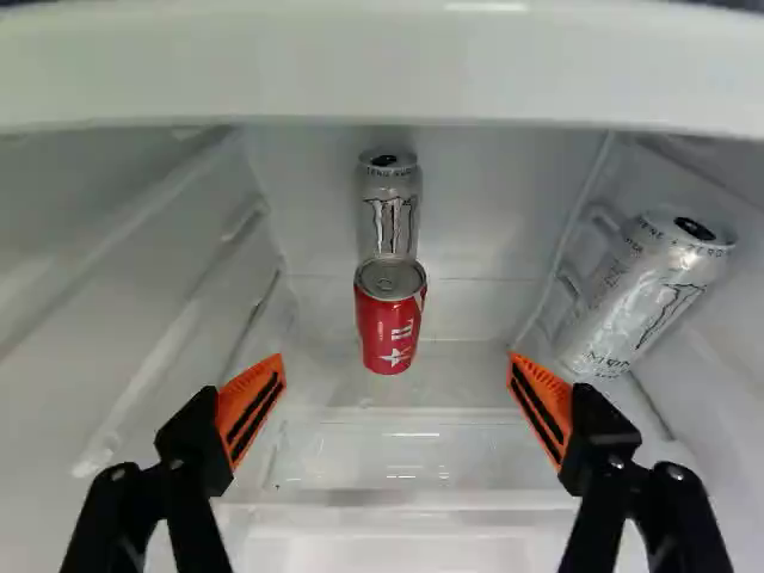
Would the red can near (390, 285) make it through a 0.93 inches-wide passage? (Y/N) N.
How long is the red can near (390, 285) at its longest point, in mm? 101 millimeters.
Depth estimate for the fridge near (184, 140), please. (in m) 0.206 meters.
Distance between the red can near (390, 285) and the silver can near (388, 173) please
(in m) 0.103 meters.
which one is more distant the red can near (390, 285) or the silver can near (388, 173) The silver can.
